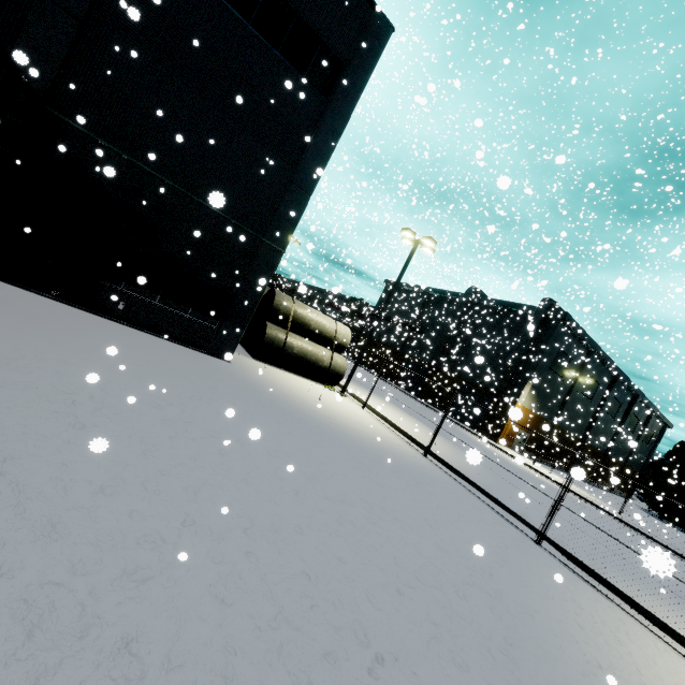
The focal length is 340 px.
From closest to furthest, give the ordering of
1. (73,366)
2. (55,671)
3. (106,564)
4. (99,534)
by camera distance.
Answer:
(55,671) < (106,564) < (99,534) < (73,366)

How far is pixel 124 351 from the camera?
9.36 meters

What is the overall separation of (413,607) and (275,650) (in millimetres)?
2450

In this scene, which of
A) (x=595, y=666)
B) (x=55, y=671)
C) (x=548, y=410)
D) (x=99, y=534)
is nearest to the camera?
(x=55, y=671)

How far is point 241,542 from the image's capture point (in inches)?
177

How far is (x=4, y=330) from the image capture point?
7.16m

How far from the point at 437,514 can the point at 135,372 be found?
27.5ft

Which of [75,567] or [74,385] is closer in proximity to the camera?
[75,567]

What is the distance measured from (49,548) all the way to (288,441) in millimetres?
5743

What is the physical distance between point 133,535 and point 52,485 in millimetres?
1119

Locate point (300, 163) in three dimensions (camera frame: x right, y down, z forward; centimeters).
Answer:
(-167, -700, 1349)

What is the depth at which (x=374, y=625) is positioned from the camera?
422 centimetres

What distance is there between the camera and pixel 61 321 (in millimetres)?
9281

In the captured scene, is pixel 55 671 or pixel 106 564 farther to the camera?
pixel 106 564

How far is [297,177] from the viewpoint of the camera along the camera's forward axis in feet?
44.4

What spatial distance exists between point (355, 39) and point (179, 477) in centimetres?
1646

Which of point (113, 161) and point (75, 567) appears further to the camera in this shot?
point (113, 161)

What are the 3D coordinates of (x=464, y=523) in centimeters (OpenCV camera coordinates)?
(326, 485, 920)

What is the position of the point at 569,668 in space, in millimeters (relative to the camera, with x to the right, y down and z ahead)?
(3503, 5032, 5296)

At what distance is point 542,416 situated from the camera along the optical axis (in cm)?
4109

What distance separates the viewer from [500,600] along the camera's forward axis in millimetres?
6254

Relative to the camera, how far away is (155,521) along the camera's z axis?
4131mm

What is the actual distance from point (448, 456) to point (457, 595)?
36.5 feet
